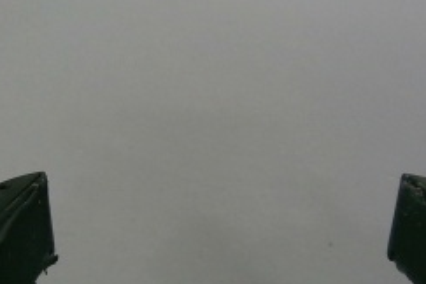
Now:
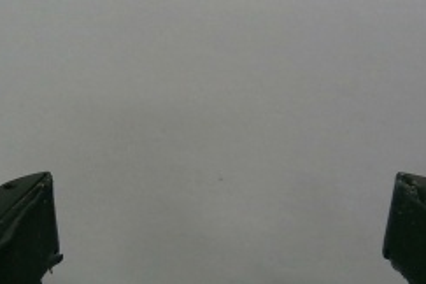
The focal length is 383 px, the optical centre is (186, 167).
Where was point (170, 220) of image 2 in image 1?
[281, 283]
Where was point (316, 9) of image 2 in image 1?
out of view
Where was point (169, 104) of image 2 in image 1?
[276, 157]
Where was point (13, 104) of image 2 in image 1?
[125, 147]
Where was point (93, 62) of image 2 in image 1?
[200, 107]
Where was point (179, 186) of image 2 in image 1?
[289, 248]
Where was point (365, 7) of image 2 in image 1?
out of view
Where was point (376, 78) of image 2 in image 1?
out of view
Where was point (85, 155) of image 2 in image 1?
[194, 205]
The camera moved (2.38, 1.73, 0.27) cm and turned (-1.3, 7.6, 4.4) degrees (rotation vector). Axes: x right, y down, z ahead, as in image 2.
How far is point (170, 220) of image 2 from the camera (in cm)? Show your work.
Match in image 1: (281, 283)
Lens distortion: small
With the camera's turn undone = (281, 283) rotated by (1.3, -7.6, -4.4) degrees = (236, 265)
Parallax in x = 236 − 170 = 66 px
Pixels from centre = 236 − 186 = 50 px
Depth = (focal length × move right − pixels from centre × move ahead) ÷ parallax = (383 × 2.38 − 50 × 0.27) ÷ 66 = (911.54 − 13.5) ÷ 66 = 898.04 ÷ 66 = 13.6 cm
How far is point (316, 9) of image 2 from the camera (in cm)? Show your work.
Match in image 1: out of view, so can't triangulate
Estimated depth ≈ 21.2 cm
